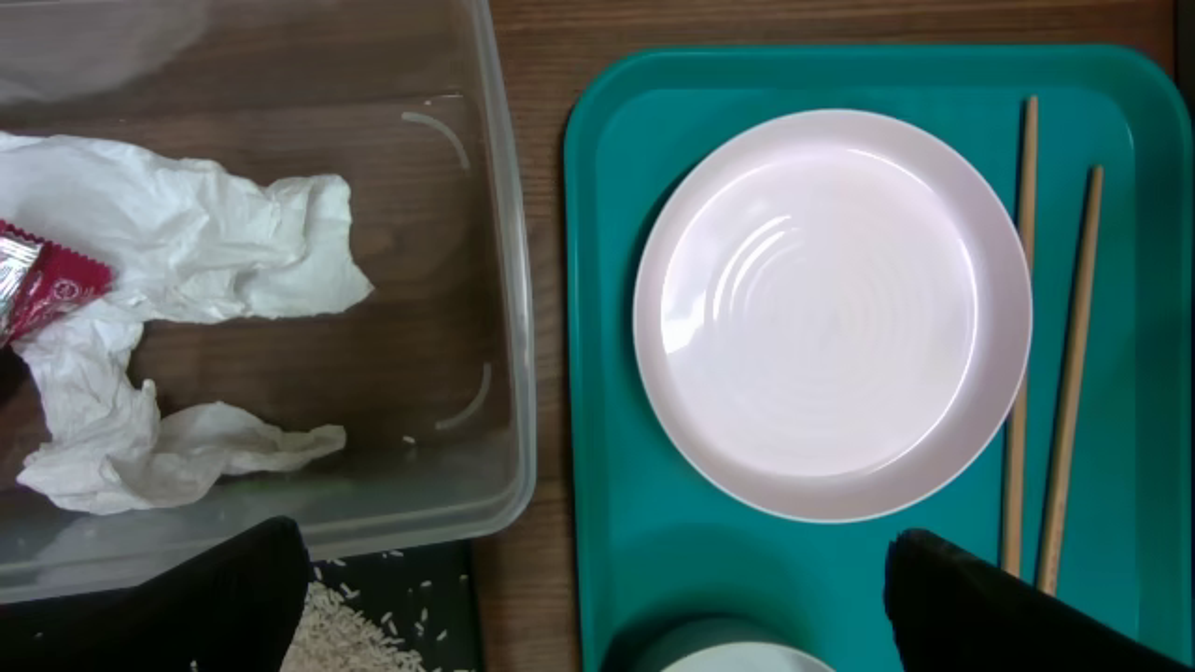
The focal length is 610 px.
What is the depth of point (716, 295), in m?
0.285
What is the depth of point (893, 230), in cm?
29.0
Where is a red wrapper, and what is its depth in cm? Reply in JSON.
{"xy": [42, 280], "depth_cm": 22.3}
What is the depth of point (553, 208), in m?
0.285
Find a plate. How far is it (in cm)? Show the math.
Position in the image: (831, 308)
Edges: (832, 111), (832, 521)
Size in the image = 521 - 111 = 410 px
Real size ≈ 18.7 cm
Depth = focal length * real size / size in the image = 610 * 18.7 / 410 = 27.8 cm
